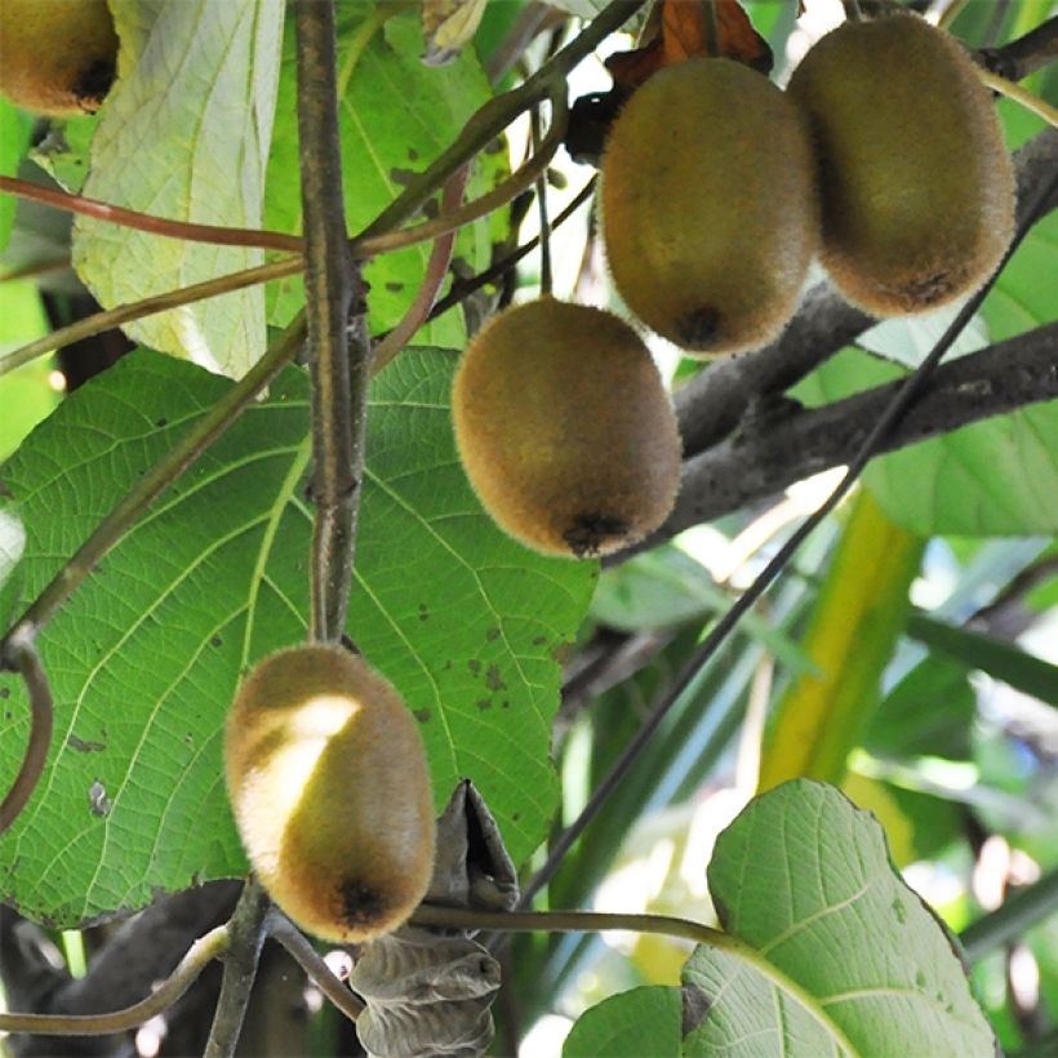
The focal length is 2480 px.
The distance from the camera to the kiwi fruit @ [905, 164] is 51 cm.
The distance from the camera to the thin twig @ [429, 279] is 62 cm.
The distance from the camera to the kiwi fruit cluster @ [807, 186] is 51 cm.
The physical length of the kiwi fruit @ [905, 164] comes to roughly 6 cm.
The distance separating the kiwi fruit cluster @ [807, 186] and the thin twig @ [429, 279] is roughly 13 cm.
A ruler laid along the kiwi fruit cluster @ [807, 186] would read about 8 cm.
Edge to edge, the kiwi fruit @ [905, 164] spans 4 cm.
